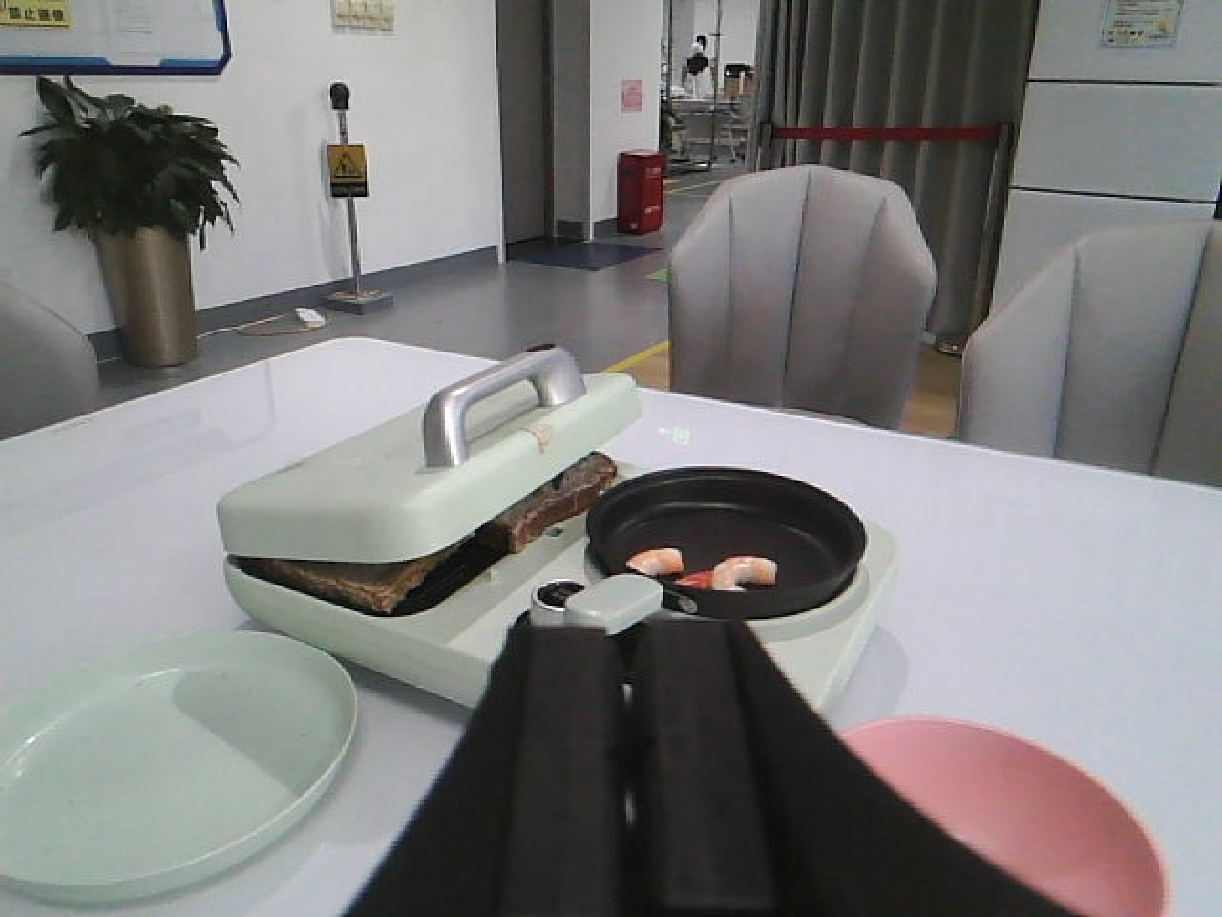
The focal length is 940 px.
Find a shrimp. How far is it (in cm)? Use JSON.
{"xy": [745, 568], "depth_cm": 53.3}
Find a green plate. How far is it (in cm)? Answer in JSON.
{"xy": [159, 763], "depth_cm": 47.0}
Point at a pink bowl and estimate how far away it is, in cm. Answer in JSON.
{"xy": [1028, 810], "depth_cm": 39.9}
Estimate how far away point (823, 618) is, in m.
0.493
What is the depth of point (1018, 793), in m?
0.401
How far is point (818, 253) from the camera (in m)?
1.811
